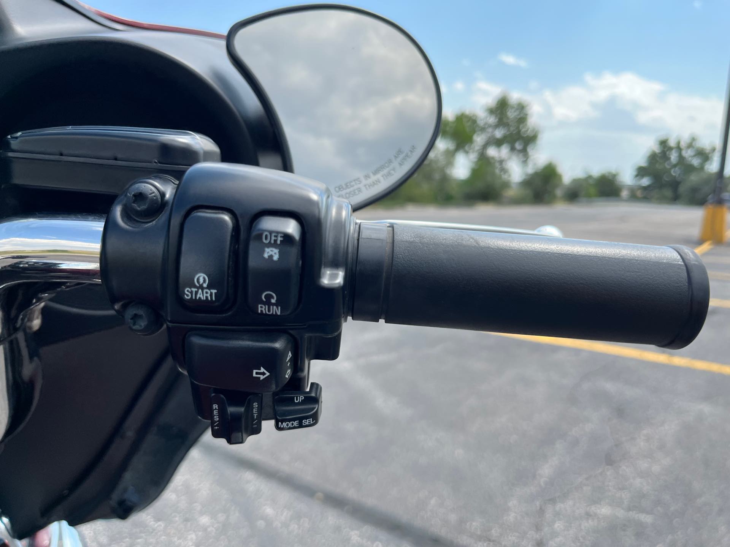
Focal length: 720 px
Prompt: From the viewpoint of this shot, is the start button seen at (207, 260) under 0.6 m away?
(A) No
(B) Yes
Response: (B) Yes

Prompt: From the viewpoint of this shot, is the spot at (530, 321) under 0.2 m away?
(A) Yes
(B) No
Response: (B) No

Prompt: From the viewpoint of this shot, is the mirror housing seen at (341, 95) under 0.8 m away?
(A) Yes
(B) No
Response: (A) Yes

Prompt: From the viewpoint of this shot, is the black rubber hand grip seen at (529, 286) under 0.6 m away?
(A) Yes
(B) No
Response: (A) Yes

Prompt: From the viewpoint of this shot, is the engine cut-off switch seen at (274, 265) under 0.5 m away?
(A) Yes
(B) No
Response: (A) Yes

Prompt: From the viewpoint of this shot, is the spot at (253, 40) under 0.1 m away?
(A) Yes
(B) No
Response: (B) No

